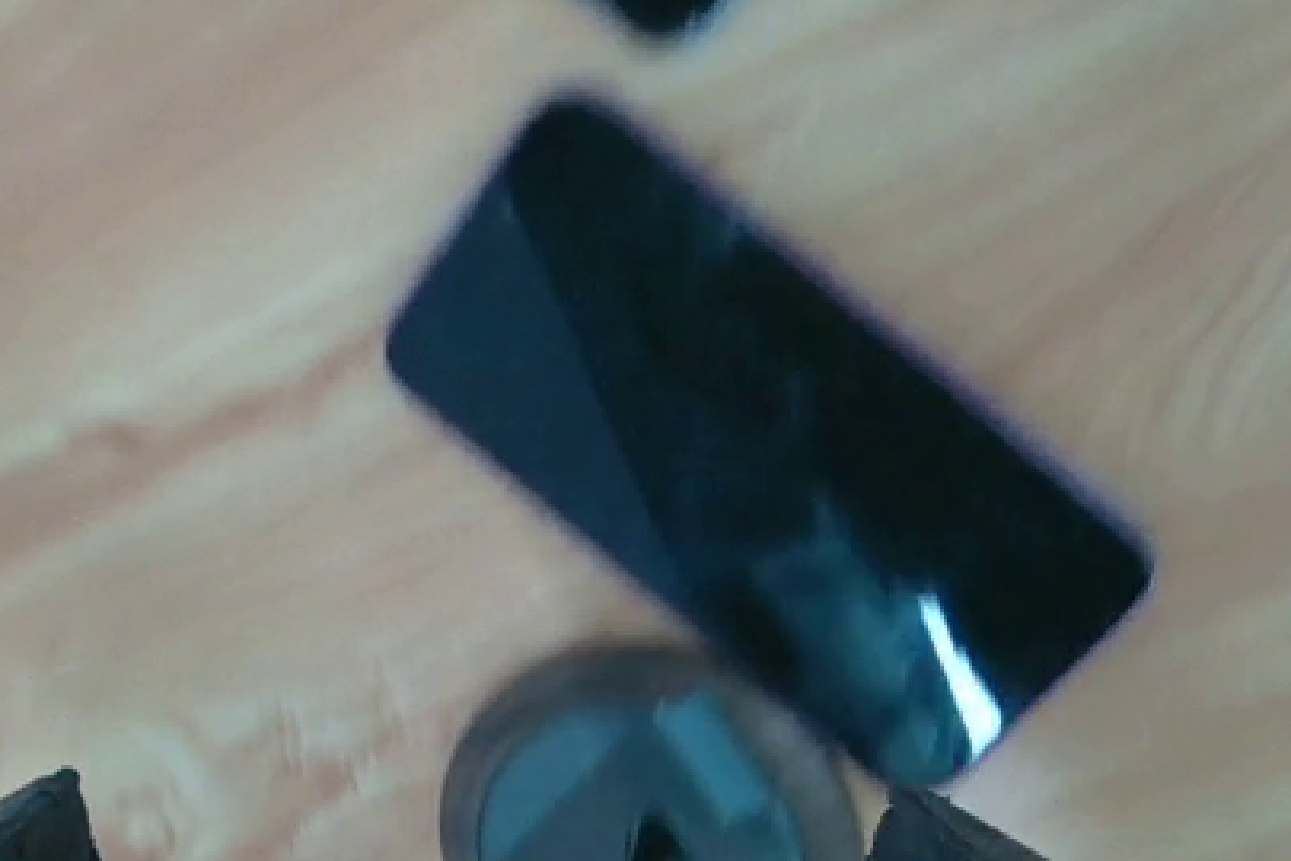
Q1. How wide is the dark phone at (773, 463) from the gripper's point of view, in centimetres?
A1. 6.7cm

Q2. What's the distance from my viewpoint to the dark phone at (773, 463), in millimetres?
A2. 268mm

